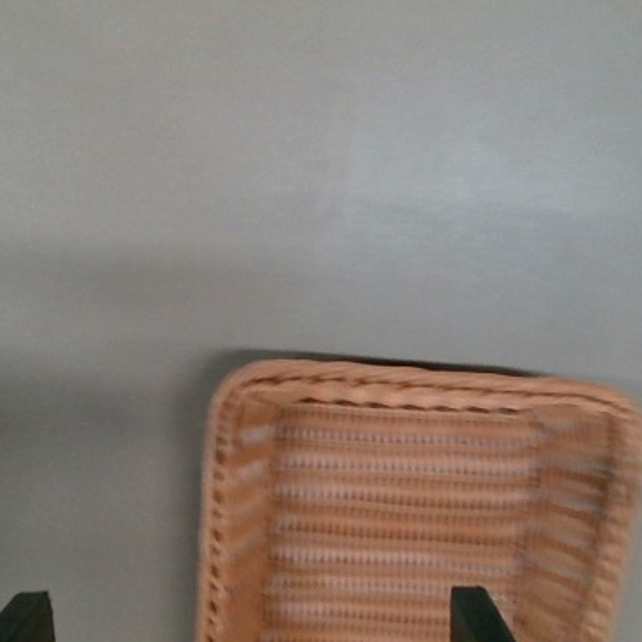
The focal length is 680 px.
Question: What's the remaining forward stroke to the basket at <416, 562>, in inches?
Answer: 10.7

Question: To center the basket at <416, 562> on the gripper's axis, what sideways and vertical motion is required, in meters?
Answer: right by 0.092, down by 0.110

